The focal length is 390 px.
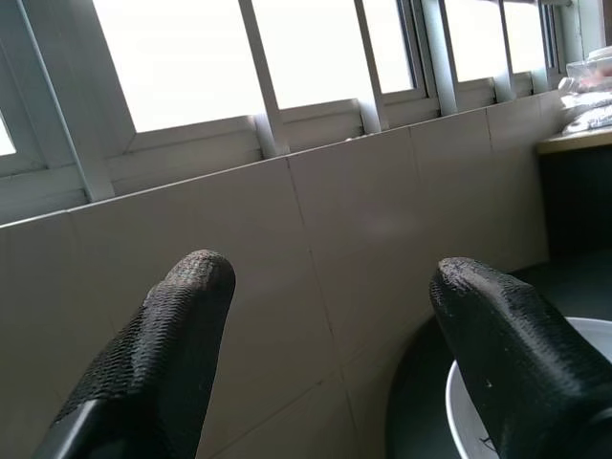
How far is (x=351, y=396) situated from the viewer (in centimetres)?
45.6

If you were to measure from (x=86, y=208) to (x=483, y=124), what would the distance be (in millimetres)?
578

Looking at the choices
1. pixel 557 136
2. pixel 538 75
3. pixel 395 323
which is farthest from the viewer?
pixel 538 75

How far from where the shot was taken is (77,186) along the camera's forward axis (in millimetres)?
347

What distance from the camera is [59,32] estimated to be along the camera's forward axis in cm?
32.6

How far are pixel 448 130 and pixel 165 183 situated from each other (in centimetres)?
39.3

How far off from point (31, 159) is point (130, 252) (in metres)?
0.133

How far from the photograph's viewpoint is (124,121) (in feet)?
1.226

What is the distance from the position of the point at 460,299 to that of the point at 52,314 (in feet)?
0.917

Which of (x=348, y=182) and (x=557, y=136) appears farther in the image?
(x=557, y=136)

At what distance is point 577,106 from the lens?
76.6 cm

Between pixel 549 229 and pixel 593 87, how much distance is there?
28.4 cm

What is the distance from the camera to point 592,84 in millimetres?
746

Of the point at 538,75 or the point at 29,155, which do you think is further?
the point at 538,75

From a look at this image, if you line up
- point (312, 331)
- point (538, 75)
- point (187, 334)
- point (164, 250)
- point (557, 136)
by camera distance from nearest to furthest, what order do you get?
point (187, 334)
point (164, 250)
point (312, 331)
point (557, 136)
point (538, 75)

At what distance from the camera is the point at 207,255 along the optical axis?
3.65 inches

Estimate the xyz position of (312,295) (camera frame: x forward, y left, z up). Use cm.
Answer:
(41.4, -0.3, -7.0)

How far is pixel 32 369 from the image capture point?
0.851 feet

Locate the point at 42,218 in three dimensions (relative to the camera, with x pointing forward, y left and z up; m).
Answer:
(0.262, 0.180, 0.007)

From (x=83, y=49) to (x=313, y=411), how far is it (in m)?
0.418

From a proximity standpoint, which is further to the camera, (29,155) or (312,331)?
(312,331)

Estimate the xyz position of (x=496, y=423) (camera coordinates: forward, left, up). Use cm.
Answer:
(7.4, -3.6, -3.7)

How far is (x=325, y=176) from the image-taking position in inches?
16.55
